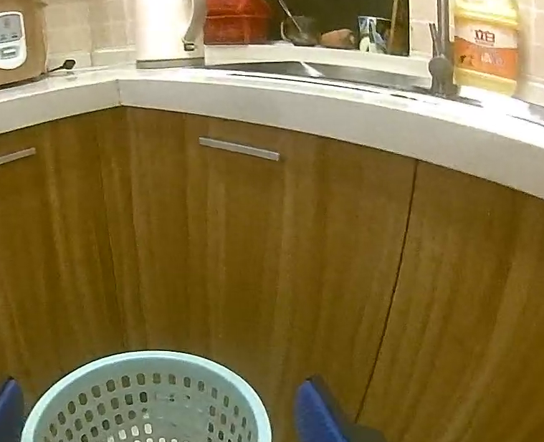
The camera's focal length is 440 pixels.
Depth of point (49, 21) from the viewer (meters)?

Roughly 1.095 meters.

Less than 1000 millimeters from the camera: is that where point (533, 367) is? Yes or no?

Yes.

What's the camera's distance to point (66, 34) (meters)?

Roughly 1.153 meters.

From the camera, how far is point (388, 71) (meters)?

Roughly 1.004 meters.

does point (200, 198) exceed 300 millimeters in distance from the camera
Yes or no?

Yes.

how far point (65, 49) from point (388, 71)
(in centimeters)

Roughly 91.5 centimeters.

